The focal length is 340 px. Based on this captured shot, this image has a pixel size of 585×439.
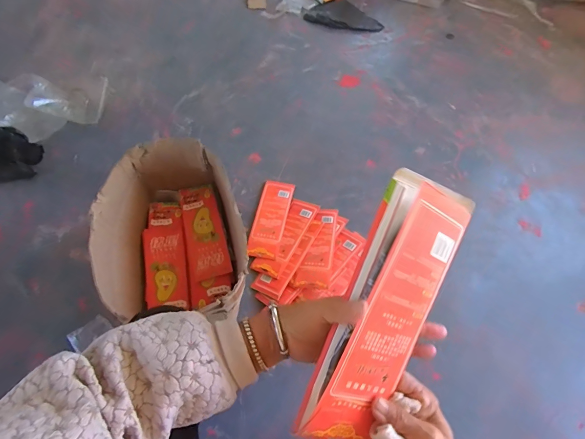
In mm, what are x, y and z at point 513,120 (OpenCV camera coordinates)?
(771, -348, 1233)

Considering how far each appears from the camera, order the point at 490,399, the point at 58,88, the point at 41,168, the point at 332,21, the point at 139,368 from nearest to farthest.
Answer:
the point at 139,368 → the point at 490,399 → the point at 41,168 → the point at 58,88 → the point at 332,21

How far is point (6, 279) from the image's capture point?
0.777 m

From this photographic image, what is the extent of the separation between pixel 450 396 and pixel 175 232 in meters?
0.748

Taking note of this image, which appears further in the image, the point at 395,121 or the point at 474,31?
the point at 474,31

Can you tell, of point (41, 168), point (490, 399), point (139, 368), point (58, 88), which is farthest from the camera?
point (58, 88)

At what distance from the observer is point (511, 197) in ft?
3.490

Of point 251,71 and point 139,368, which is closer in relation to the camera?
point 139,368

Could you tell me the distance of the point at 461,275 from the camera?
0.904 metres

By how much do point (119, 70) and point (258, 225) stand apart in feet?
2.692

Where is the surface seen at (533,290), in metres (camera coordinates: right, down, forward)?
(0.625, 0.184, 0.918)

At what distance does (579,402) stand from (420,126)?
32.85 inches

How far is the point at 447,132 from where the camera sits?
3.690 feet

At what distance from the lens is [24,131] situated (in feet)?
3.075

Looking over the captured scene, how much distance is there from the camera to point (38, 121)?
3.203 feet

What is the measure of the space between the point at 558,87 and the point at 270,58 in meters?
1.059

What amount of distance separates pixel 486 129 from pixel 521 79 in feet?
0.963

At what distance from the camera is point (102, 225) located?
0.636 metres

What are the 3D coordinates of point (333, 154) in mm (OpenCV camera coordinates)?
(133, -215, 1126)

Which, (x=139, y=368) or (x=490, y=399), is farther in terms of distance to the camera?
(x=490, y=399)

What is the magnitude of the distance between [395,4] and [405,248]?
5.254 feet

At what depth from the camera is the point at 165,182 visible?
2.584 ft

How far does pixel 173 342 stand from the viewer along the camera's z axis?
0.986ft
